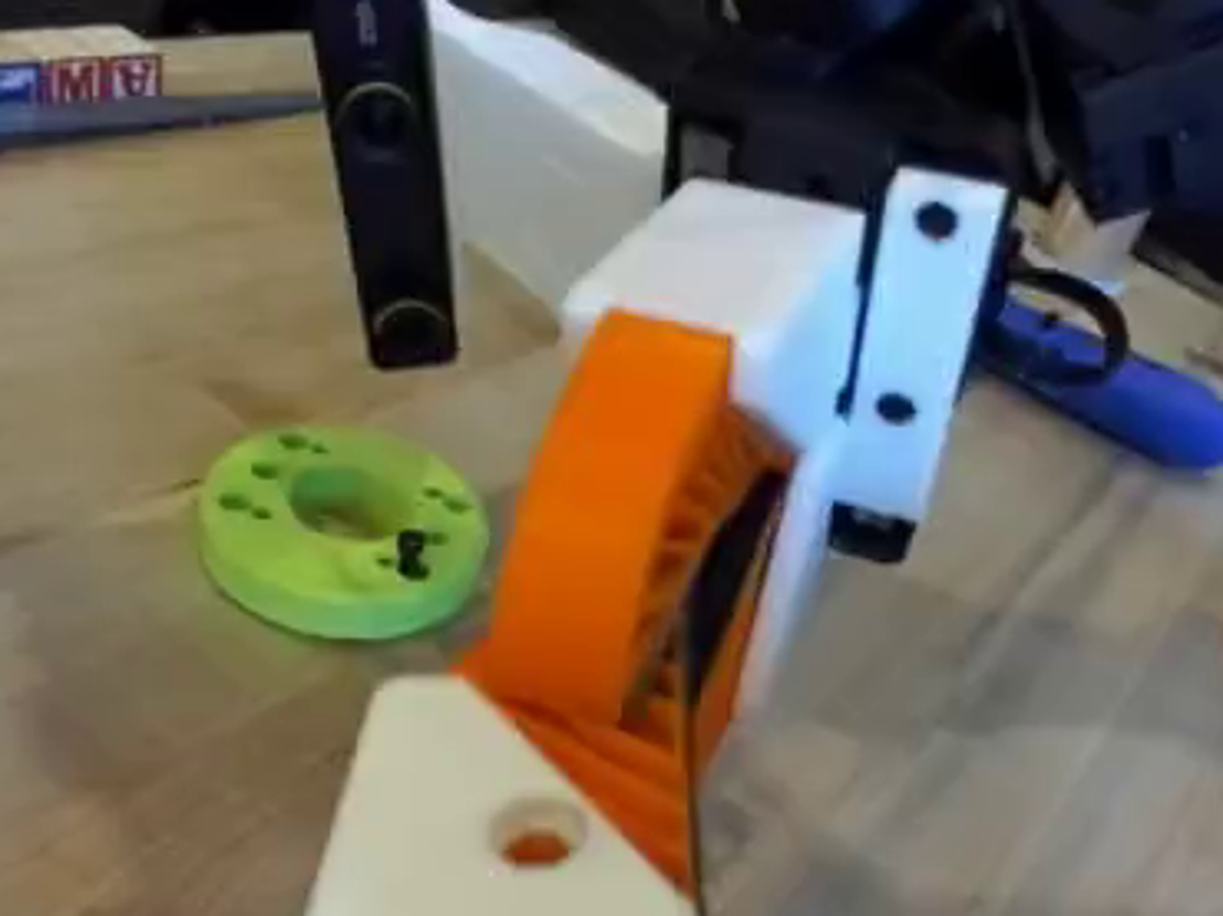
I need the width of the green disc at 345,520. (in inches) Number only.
3.4
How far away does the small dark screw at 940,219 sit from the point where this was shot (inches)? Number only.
8.1
